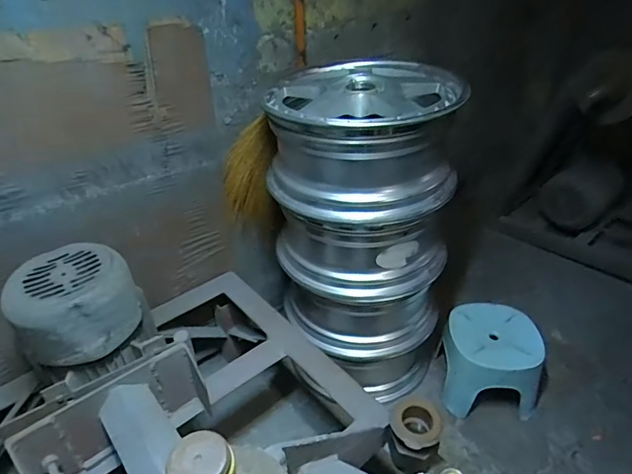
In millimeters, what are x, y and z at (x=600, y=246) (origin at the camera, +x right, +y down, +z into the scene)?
(986, 34, 1503)

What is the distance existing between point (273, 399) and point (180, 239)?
515mm

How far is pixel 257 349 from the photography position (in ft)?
3.11

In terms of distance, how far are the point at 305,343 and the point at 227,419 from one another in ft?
1.36

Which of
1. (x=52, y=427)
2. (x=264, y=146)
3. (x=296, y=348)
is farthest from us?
(x=264, y=146)

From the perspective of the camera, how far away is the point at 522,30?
1.48 m

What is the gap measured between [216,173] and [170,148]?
137 millimetres

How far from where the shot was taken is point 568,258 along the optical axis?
149.1cm

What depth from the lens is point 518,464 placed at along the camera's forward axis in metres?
1.02

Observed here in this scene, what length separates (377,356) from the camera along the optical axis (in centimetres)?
107.9

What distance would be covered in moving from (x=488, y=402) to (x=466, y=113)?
1.12m

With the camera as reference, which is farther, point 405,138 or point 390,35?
point 390,35

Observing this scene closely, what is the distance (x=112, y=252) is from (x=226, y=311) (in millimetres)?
493

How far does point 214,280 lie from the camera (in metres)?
1.11

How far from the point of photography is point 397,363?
1.21 metres

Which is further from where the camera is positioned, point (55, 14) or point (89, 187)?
point (89, 187)

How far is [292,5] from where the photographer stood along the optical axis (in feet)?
3.21

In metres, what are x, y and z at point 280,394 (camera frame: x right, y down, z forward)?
(-0.098, 0.436, 1.203)

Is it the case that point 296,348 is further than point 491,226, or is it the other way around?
point 491,226

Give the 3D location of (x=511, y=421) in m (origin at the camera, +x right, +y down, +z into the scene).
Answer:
(0.494, 0.466, 1.095)

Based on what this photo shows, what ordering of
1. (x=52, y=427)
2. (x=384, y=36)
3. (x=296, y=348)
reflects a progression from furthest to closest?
(x=384, y=36) → (x=296, y=348) → (x=52, y=427)

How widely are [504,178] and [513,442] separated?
104.3 cm

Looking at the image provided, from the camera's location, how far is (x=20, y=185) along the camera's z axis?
2.549 feet
